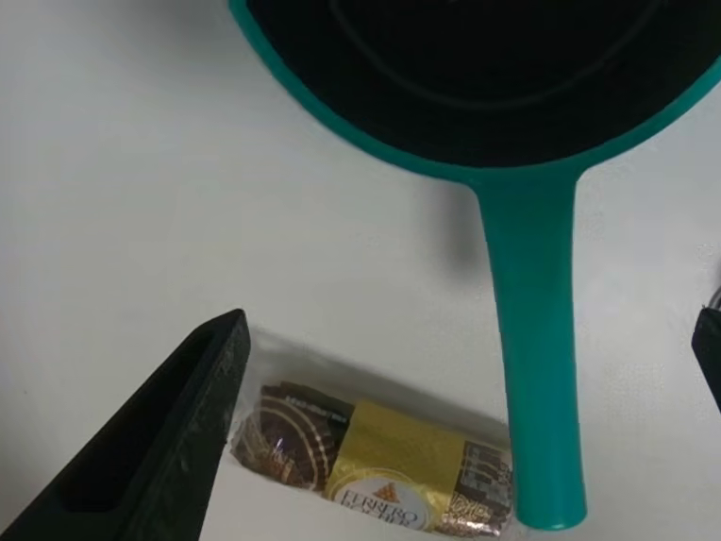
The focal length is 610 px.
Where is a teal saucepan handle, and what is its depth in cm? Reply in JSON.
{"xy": [525, 204], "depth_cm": 13.1}
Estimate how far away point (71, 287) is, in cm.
22.1
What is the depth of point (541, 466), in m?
0.145
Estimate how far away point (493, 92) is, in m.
0.178
